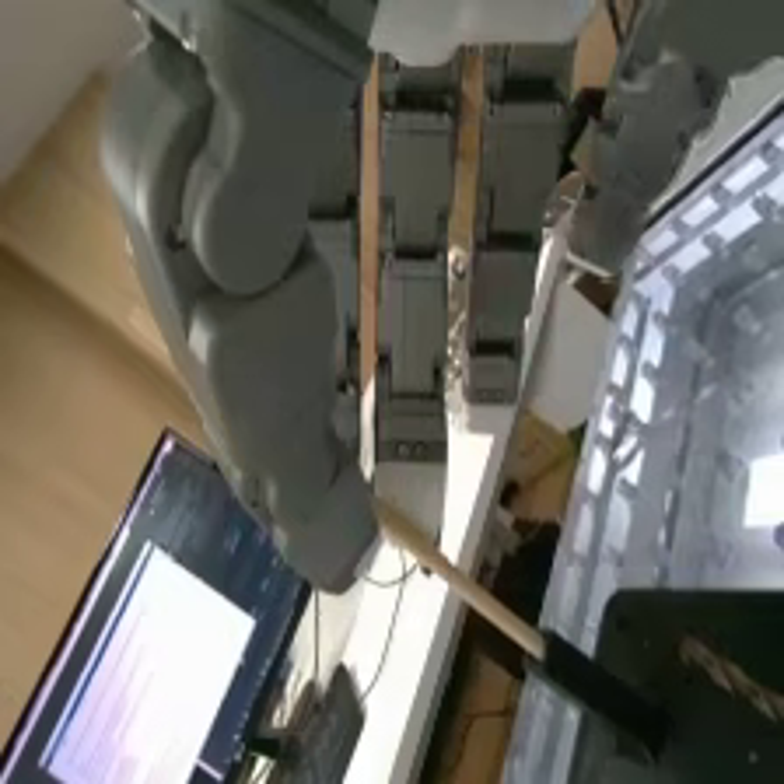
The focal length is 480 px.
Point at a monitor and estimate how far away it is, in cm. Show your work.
Position in the image: (159, 614)
Edges: (77, 603), (265, 698)
Size in pixels = √((265 - 77)² + (698 - 603)²) = 211 px
Physical size ≈ 32.3 cm
Distance from the camera = focal length × physical size / size in pixels = 480 × 32.3 / 211 = 73.5 cm
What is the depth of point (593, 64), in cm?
249.8
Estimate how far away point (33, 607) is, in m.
2.120
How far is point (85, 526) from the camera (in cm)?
223.2
